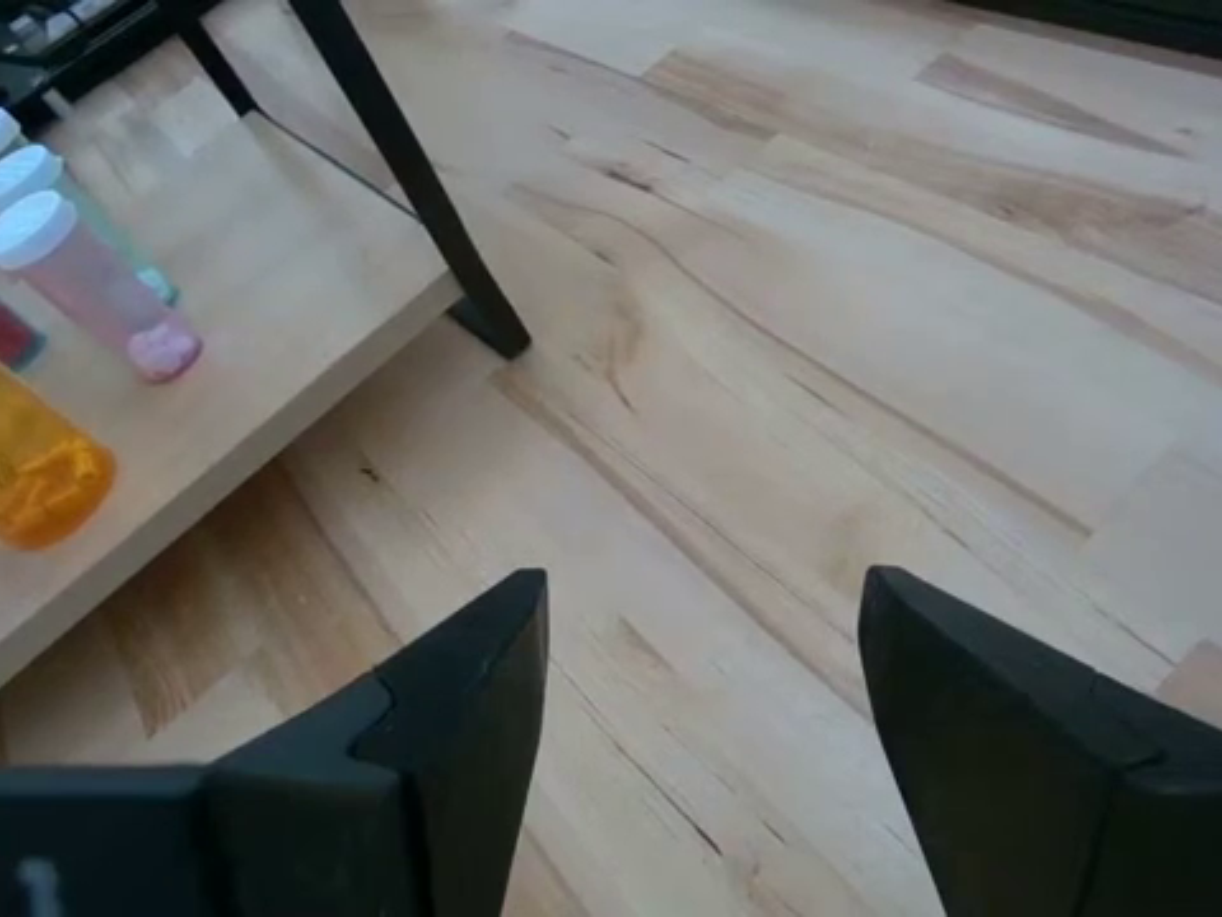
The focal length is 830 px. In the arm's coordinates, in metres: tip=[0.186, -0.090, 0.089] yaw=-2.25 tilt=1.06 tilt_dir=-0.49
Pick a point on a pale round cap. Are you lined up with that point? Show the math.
Pale round cap: at (24, 174)
Going straight down, the gripper lands at: (819, 812)
Offset right in the picture ≈ -0.204 m
Offset up in the picture ≈ 0.178 m
Picture right, in the arm's axes = (cos(yaw), sin(yaw)) = (cos(-2.25), sin(-2.25)) = (-0.628, -0.778)
Picture up, in the arm's axes = (-sin(yaw), cos(yaw)) = (0.778, -0.628)
Move = offset right × picture right + offset up × picture up = -0.204 × (-0.628, -0.778) + 0.178 × (0.778, -0.628) = (0.267, 0.047) m
Target = tip + move = (0.186, -0.090) + (0.267, 0.047) = (0.453, -0.043) m
Distance to move = √(0.267² + 0.047²) = 0.271 m
Lined up (within 0.02 m)? 0.271 ≥ 0.02, so no
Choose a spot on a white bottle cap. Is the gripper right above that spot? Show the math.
White bottle cap: at (24, 233)
Going straight down, the gripper lands at: (819, 812)
Offset right in the picture ≈ -0.187 m
Offset up in the picture ≈ 0.144 m
Picture right, in the arm's axes = (cos(yaw), sin(yaw)) = (cos(-2.25), sin(-2.25)) = (-0.628, -0.778)
Picture up, in the arm's axes = (-sin(yaw), cos(yaw)) = (0.778, -0.628)
Move = offset right × picture right + offset up × picture up = -0.187 × (-0.628, -0.778) + 0.144 × (0.778, -0.628) = (0.229, 0.055) m
Target = tip + move = (0.186, -0.090) + (0.229, 0.055) = (0.415, -0.035) m
Distance to move = √(0.229² + 0.055²) = 0.236 m
Lined up (within 0.02 m)? 0.236 ≥ 0.02, so no
